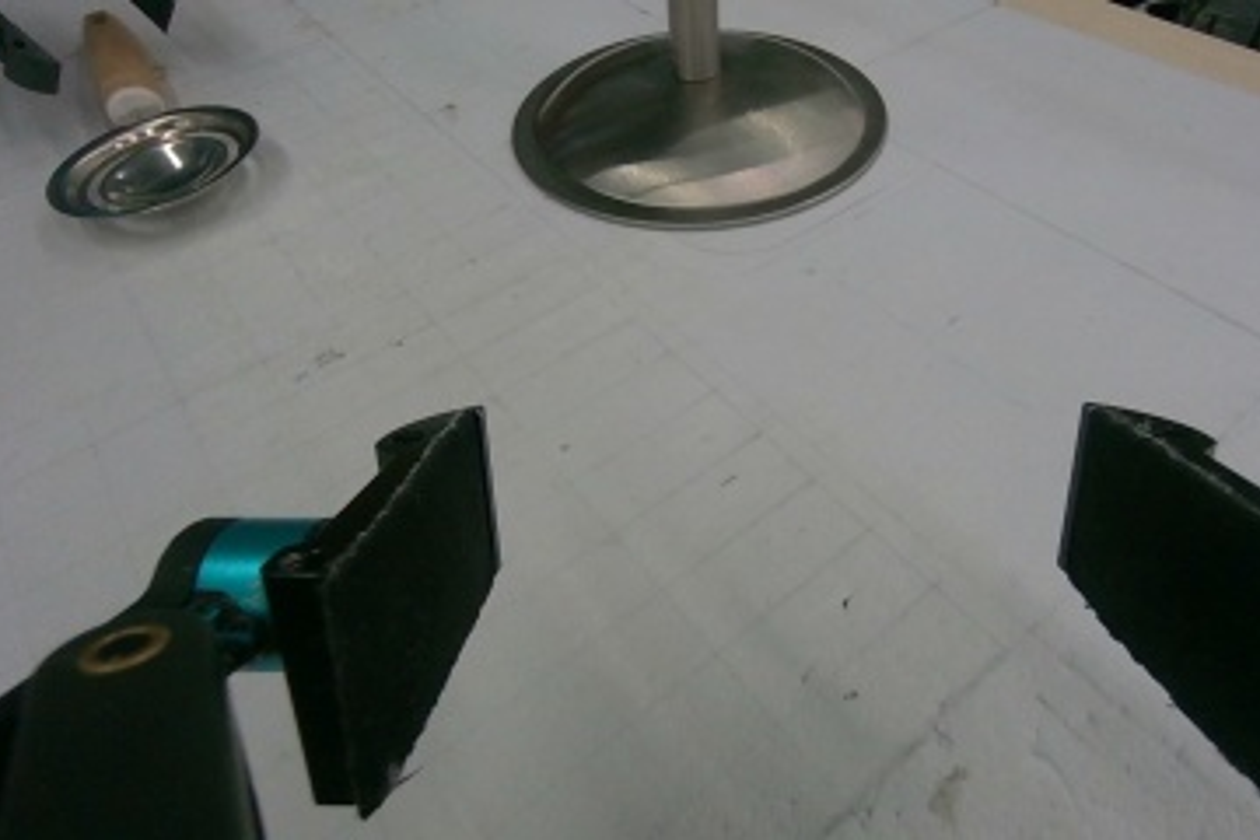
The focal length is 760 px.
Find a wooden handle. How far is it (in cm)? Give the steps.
Location: (131, 82)
Endpoints: (91, 80), (144, 53)
Apparent size = √((144 − 91)² + (80 − 53)²) = 59 px
Actual size ≈ 2.6 cm
Depth = focal length × actual size / apparent size = 760 × 2.6 / 59 = 33.5 cm
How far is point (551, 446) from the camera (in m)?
0.202
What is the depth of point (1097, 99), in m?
0.302
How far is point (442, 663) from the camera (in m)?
0.084
